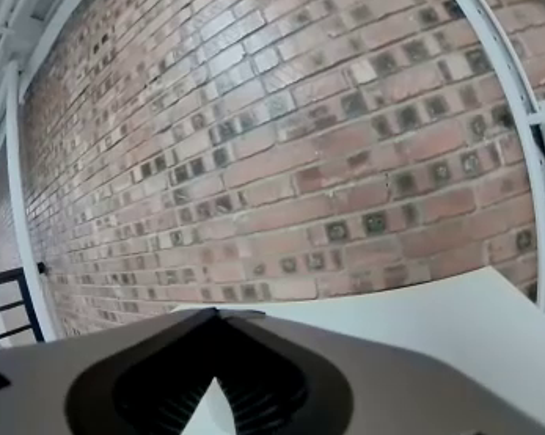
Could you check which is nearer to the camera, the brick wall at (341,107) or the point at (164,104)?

The closer one is the brick wall at (341,107).

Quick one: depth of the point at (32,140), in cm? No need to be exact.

Looks like 109 cm.

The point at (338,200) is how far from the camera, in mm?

It's about 514 mm away.

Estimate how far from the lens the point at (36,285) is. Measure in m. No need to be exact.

Around 1.09 m.

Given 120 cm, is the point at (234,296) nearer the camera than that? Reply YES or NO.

YES

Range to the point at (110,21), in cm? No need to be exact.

66 cm, roughly.

